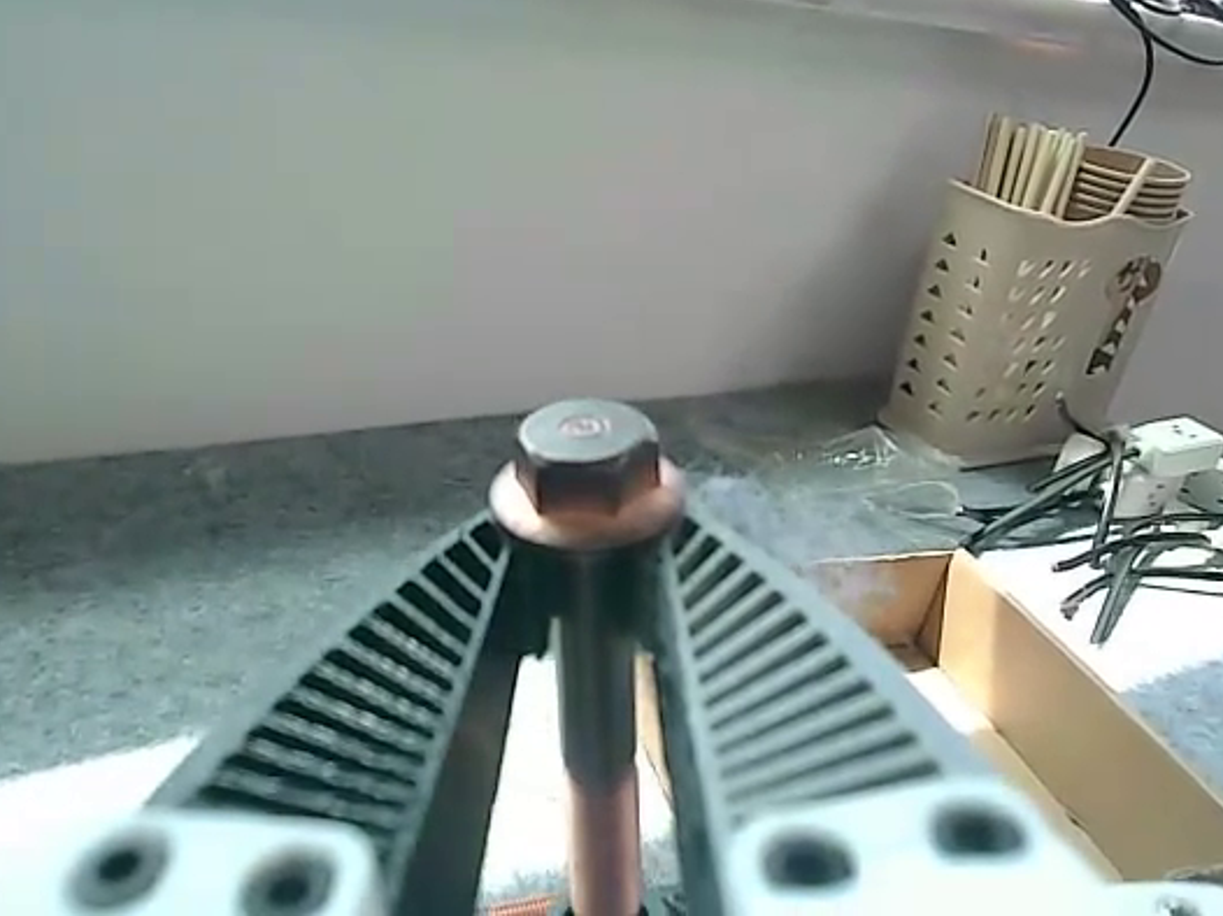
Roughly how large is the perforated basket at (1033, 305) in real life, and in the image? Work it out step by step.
Physical size ≈ 15.2 cm
Opposite edges: (990, 463), (1063, 221)
Size in pixels = sqrt((1063 - 990)^2 + (463 - 221)^2) = 253 px
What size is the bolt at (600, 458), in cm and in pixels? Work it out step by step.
Physical size ≈ 1.6 cm
Opposite edges: (517, 458), (659, 458)
Size in pixels = 659 - 517 = 142 px
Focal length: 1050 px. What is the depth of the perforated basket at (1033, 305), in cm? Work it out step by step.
Depth = focal length * physical size / size in pixels = 1050 * 15.2 / 253 = 63.1 cm
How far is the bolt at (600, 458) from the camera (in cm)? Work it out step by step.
Depth = focal length * physical size / size in pixels = 1050 * 1.6 / 142 = 11.8 cm
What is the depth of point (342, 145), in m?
0.47
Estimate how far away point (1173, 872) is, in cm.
33.9
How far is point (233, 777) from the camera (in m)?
0.09
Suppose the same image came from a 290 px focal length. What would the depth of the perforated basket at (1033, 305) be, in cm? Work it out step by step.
Depth = focal length * physical size / size in pixels = 290 * 15.2 / 253 = 17.4 cm
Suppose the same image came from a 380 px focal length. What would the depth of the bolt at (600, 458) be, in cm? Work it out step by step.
Depth = focal length * physical size / size in pixels = 380 * 1.6 / 142 = 4.3 cm
